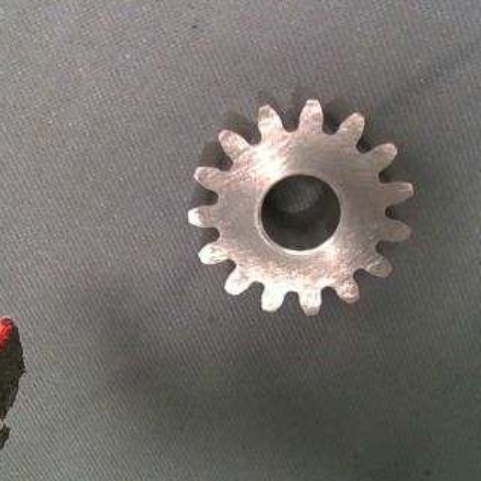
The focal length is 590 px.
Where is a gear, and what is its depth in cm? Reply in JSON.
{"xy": [310, 152], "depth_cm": 11.0}
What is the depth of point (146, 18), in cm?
11.9
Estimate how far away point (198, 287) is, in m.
0.135
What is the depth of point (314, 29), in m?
0.120
